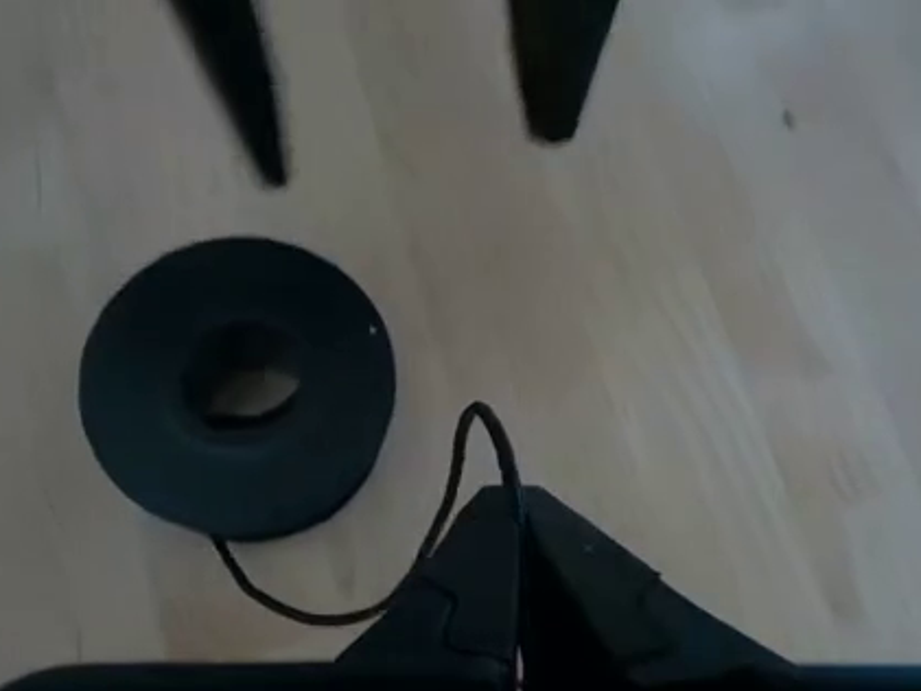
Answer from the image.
Prompt: How wide is the round black puck near column 237, row 322, so I know how far to open the claw? Use centimetres.
Response: 7.6 cm wide.

